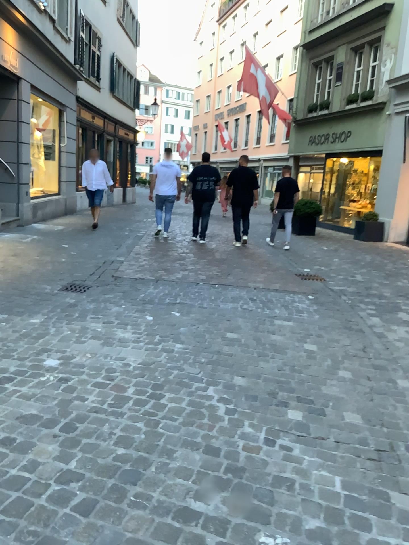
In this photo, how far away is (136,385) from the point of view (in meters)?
2.67

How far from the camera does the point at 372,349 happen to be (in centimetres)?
374

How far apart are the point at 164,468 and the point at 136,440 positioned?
234 mm

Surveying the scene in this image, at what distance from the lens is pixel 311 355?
344 cm

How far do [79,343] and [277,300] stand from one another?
234cm

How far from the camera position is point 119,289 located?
4.80 meters

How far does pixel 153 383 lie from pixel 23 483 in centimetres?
103

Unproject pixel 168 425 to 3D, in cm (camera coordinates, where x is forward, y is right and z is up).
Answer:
(227, -18, -79)

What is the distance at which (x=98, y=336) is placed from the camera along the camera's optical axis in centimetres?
343

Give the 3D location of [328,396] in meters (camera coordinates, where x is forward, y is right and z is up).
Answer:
(2.79, 0.76, -0.79)

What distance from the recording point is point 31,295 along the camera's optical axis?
441 centimetres

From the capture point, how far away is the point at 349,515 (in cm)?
178

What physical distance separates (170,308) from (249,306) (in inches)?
32.4

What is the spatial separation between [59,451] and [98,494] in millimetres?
329

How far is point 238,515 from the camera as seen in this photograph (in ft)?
5.64

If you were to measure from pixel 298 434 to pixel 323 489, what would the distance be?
41cm

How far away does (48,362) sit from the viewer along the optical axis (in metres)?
2.92

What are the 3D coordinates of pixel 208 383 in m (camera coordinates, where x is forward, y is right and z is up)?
(2.79, 0.03, -0.71)
